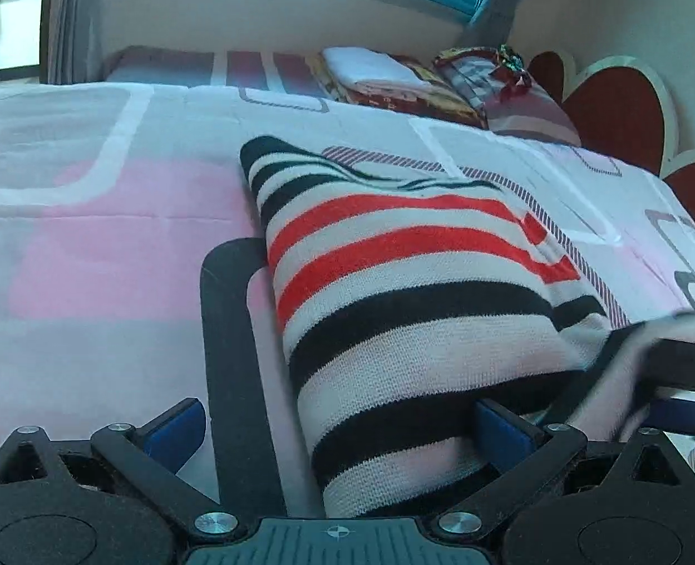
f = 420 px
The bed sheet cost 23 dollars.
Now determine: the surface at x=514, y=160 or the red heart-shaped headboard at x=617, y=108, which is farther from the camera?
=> the red heart-shaped headboard at x=617, y=108
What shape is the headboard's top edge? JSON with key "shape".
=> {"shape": "curved"}
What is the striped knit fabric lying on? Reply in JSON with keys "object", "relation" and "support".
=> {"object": "striped knit fabric", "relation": "on", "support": "bed"}
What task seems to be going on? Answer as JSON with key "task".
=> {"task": "handling or folding a garment"}
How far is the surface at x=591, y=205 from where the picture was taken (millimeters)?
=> about 469 mm
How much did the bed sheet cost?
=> The bed sheet cost 23 dollars.
